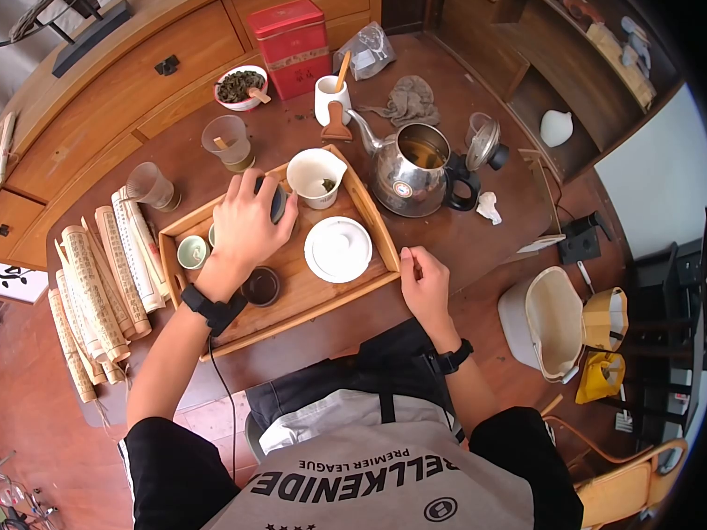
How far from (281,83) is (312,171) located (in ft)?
0.721

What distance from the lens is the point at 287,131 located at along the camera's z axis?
51.3 cm

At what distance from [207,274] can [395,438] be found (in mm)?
361

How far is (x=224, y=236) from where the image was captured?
324mm

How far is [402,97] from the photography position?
0.482m

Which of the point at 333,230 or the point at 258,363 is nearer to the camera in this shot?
the point at 333,230

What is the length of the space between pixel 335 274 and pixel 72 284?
20.09 inches

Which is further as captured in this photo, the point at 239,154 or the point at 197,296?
the point at 239,154

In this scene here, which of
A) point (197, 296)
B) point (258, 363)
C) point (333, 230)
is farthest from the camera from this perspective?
point (258, 363)

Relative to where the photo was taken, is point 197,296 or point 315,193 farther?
point 315,193

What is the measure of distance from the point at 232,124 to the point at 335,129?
0.179 m

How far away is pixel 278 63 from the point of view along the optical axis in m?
0.420

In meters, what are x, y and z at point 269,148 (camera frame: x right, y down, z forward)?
(-0.155, -0.230, 0.511)

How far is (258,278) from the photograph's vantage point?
1.419 ft

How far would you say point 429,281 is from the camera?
40.8cm

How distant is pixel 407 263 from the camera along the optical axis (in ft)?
1.392

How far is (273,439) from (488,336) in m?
0.938

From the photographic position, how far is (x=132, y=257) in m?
0.423

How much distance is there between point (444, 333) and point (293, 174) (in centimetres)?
32.9

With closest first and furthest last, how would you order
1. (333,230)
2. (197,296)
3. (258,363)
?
(197,296) → (333,230) → (258,363)

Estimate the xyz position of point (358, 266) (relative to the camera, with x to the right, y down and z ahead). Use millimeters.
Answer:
(6, 2, 401)

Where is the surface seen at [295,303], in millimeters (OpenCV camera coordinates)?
(-91, 61, 447)

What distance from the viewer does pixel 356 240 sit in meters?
0.400
